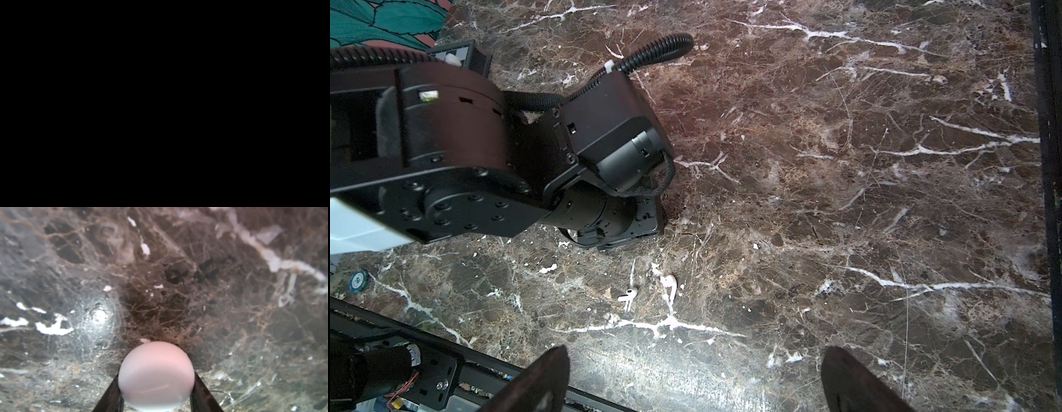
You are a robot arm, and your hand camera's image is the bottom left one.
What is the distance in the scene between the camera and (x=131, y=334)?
0.269 feet

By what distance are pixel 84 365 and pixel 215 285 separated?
0.336 feet

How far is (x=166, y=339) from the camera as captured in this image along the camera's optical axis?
0.286 feet

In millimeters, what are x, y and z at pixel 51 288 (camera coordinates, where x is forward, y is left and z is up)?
(65, 62, 11)

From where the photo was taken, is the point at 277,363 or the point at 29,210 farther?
the point at 277,363

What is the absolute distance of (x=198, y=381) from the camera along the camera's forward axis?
83 millimetres

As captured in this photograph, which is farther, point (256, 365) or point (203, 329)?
point (256, 365)

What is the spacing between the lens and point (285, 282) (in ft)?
0.27

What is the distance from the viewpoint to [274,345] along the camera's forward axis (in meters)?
0.10

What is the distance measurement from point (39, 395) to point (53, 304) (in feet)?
0.25

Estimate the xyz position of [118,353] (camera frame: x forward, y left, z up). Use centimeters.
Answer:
(8.7, 3.2, -2.9)

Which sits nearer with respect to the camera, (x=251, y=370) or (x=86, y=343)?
(x=86, y=343)

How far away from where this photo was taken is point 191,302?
7.9cm

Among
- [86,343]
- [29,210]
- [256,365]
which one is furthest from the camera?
[256,365]

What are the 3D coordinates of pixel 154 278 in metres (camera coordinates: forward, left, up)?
(0.070, 0.006, 0.016)

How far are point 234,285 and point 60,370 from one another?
130 mm

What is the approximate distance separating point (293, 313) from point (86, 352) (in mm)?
146

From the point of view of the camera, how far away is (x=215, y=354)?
98 mm

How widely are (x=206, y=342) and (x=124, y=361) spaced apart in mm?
58

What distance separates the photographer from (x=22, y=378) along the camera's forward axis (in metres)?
0.09

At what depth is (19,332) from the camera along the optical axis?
0.07 m

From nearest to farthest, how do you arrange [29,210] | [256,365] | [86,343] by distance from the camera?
[29,210] < [86,343] < [256,365]
